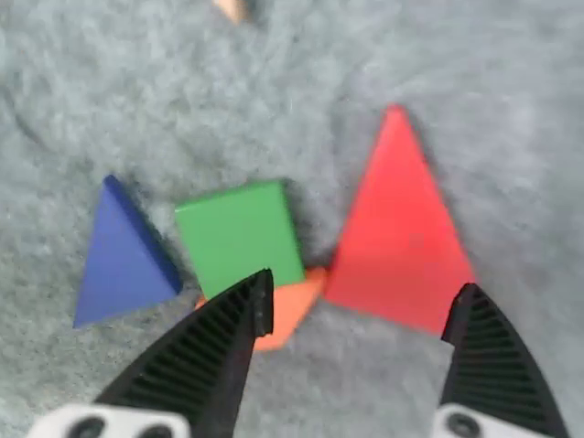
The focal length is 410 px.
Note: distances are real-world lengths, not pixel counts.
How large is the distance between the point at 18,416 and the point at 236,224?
6.53 inches

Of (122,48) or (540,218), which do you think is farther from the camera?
(540,218)

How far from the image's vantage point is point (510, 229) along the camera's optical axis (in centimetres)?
14.6

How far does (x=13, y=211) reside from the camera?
15.0cm

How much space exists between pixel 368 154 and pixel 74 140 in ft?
0.317

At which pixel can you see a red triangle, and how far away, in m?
(396, 237), 0.142 m

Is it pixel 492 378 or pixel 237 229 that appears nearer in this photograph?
pixel 492 378

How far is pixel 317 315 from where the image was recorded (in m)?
0.166

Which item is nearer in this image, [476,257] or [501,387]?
[501,387]

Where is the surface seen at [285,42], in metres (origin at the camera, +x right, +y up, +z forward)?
(-0.002, 0.051, 0.120)

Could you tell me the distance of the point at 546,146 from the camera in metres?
0.131

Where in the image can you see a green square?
[239,235]

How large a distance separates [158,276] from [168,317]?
2.8cm

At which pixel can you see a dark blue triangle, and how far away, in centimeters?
(123,259), 14.9 centimeters

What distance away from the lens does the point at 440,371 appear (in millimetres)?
177

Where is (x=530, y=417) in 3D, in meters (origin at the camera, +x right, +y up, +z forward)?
(0.044, -0.037, 0.078)

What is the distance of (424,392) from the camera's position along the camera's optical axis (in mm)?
184

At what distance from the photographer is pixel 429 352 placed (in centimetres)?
17.2

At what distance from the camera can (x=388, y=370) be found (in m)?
0.179

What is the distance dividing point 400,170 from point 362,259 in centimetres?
3.5
